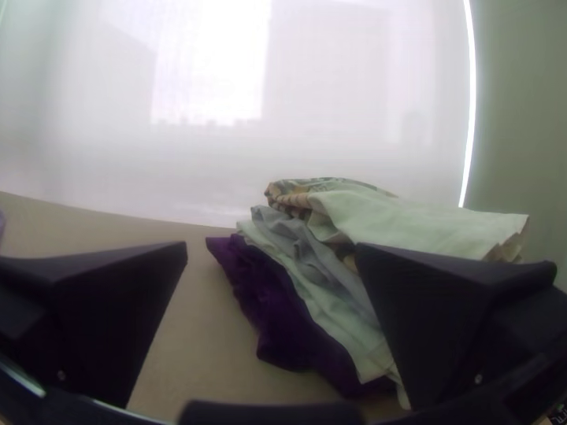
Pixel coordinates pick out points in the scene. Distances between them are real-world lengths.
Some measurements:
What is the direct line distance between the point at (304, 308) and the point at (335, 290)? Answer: ~0.034 meters
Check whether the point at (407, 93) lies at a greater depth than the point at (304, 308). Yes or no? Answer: yes
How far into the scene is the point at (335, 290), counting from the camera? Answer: ~0.229 meters
